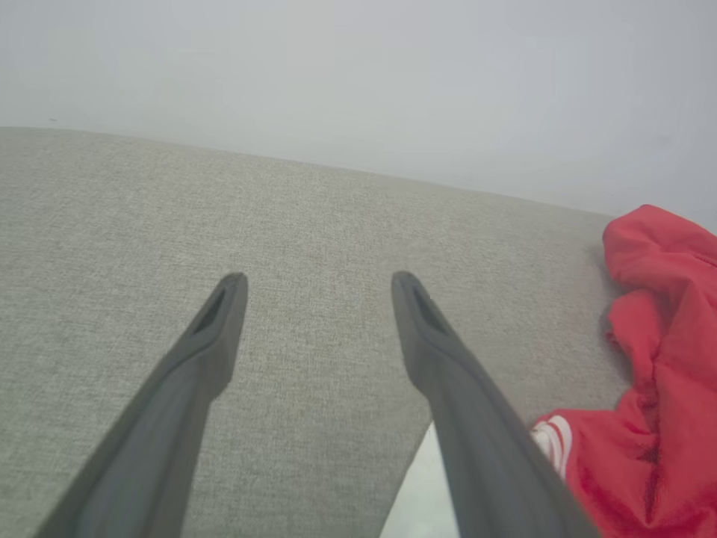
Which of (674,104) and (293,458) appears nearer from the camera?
(293,458)

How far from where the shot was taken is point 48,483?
0.416 feet

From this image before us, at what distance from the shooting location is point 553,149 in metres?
0.575

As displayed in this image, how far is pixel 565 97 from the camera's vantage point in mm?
527

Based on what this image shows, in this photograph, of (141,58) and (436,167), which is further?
(436,167)

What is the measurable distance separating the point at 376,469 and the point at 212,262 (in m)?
0.152

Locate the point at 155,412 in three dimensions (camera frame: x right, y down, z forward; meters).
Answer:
(-0.035, 0.025, 0.060)

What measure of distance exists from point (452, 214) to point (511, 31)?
300mm

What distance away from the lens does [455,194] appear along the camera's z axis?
40.0 cm

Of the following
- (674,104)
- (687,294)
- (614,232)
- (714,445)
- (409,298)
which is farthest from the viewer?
(674,104)

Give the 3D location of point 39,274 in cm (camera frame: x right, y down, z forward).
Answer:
(-18.3, 0.4, 19.3)

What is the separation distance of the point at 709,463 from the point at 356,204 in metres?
0.271

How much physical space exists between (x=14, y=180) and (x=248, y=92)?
0.313m

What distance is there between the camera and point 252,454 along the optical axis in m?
0.152

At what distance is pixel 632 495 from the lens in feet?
0.521

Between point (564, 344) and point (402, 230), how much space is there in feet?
0.459

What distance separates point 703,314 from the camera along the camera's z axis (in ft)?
0.701

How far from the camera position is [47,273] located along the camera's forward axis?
194 millimetres

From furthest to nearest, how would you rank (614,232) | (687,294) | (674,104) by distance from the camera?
(674,104), (614,232), (687,294)

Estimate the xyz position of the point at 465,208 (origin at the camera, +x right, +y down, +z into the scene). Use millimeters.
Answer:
(107, -62, 375)

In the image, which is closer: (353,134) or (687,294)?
(687,294)

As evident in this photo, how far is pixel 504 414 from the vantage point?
0.220 ft

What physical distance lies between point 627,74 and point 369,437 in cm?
61.5
